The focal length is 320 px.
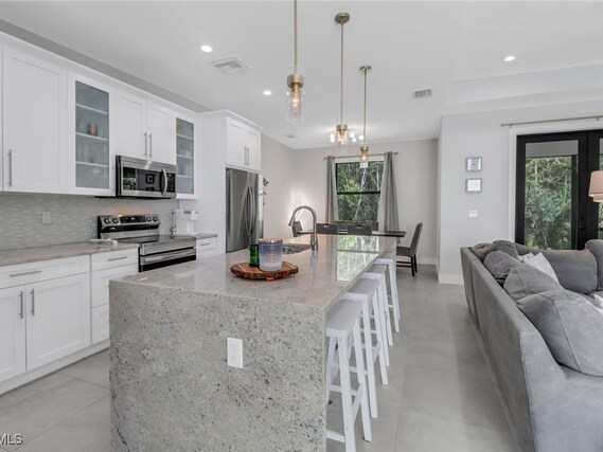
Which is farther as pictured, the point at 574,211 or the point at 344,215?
the point at 344,215

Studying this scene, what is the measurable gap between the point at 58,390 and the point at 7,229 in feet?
4.49

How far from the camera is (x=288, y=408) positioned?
3.93 feet

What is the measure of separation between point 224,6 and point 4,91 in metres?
1.74

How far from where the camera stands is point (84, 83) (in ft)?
9.28

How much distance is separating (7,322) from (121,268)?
0.90m

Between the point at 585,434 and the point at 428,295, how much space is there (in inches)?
134

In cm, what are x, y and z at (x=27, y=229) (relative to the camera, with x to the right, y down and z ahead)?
(-235, 3, 266)

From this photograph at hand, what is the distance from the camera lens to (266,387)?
48.5 inches

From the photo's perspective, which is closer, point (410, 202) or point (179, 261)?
point (179, 261)

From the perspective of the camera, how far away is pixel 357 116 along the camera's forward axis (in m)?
5.35

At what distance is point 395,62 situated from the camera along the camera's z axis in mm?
3426

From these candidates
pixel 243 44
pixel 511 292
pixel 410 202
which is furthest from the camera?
pixel 410 202

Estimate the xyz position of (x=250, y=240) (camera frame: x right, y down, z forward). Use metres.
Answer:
(-0.76, 0.22, 4.75)

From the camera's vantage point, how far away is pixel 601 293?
10.5 feet

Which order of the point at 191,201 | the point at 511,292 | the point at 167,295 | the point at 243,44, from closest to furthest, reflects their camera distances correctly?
the point at 167,295, the point at 511,292, the point at 243,44, the point at 191,201

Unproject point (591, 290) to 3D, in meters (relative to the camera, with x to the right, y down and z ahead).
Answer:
(2.86, 0.64, 3.31)

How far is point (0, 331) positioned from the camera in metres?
2.05

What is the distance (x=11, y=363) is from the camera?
2.11 m

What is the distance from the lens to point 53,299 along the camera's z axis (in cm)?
236

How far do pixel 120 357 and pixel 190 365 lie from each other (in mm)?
420

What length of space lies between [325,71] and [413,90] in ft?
4.48

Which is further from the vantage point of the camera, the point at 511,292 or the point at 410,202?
the point at 410,202
